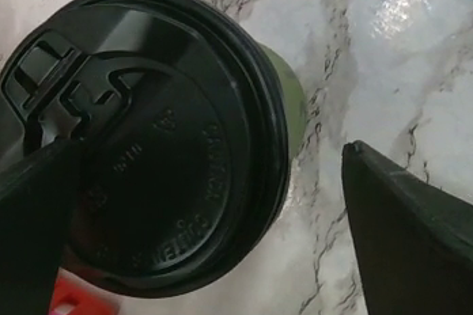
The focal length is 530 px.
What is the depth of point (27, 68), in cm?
15.0
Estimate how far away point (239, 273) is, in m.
0.259
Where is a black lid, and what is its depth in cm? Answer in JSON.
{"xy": [144, 73], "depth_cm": 13.9}
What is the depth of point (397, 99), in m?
0.239
